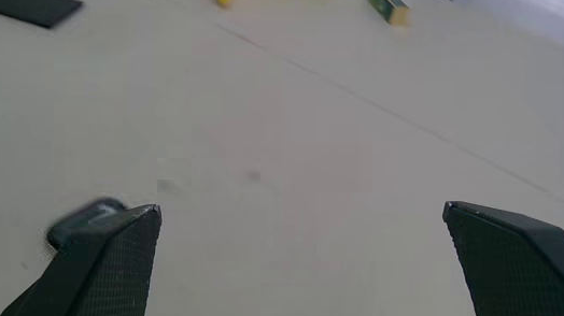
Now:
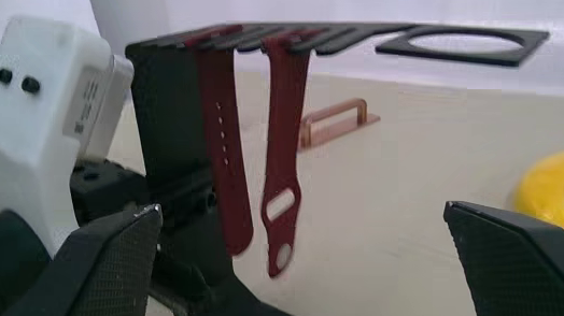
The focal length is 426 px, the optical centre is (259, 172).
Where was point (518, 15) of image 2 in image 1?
out of view
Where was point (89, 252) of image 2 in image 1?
on the gripper
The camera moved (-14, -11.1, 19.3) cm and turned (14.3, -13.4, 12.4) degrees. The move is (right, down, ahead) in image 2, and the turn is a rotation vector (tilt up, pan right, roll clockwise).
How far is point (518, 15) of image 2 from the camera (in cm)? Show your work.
Match in image 1: out of view, so can't triangulate
Estimated depth ≈ 60.7 cm
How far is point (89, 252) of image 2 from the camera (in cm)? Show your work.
Match in image 1: it moves with the camera, so can't triangulate
Estimated depth ≈ 7.1 cm
